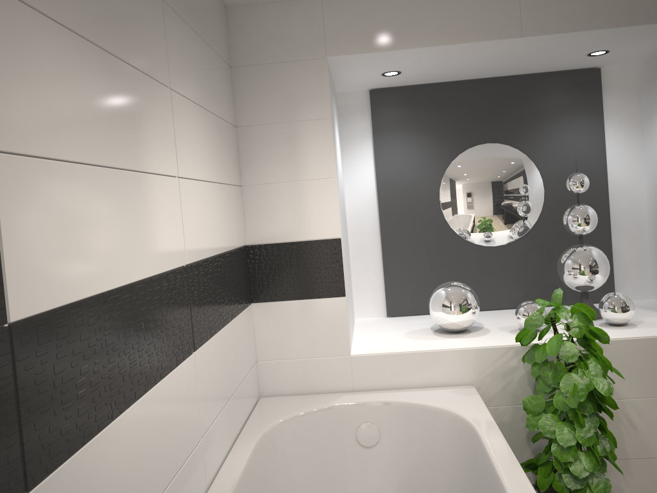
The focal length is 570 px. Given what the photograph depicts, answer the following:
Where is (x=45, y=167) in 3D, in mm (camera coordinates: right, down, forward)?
(-526, -111, 1055)

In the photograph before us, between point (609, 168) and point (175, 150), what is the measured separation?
2.68 metres

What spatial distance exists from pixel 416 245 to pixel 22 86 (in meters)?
2.71

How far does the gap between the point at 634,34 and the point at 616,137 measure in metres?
0.84

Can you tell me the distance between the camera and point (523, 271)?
11.2 ft

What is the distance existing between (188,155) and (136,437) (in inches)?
37.0

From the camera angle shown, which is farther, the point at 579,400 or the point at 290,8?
the point at 290,8

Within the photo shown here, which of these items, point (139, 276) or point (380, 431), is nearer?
point (139, 276)

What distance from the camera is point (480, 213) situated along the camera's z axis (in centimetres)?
338

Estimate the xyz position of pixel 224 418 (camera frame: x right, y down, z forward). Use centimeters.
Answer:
(-38, 70, 209)

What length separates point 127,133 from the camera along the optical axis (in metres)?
1.44

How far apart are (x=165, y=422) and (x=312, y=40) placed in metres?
1.81

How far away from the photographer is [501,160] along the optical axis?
11.1 feet

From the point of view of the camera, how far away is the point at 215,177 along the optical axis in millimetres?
2245

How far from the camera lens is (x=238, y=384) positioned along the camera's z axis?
2349mm

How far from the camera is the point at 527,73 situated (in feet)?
11.0

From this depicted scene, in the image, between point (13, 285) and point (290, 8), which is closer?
point (13, 285)

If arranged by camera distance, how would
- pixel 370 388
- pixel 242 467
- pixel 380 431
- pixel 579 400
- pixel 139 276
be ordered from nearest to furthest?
pixel 139 276 < pixel 242 467 < pixel 579 400 < pixel 380 431 < pixel 370 388

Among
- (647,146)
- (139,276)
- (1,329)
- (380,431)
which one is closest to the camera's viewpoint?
(1,329)

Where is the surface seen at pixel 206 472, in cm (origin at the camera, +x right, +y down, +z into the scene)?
(-39, 79, 185)

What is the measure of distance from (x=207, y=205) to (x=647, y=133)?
8.65 feet

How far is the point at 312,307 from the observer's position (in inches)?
106

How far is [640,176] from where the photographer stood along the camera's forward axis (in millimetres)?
3376
